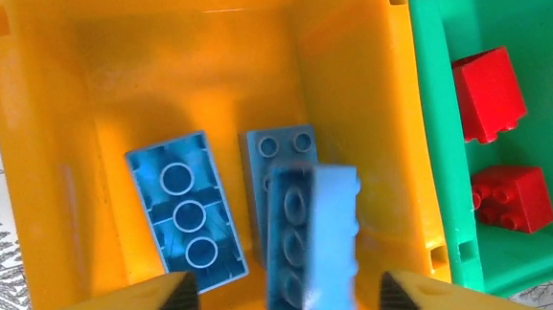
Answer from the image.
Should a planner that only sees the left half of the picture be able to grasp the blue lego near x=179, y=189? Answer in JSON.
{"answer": "yes"}
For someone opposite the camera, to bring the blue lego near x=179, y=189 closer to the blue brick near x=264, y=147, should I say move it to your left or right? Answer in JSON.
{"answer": "left"}
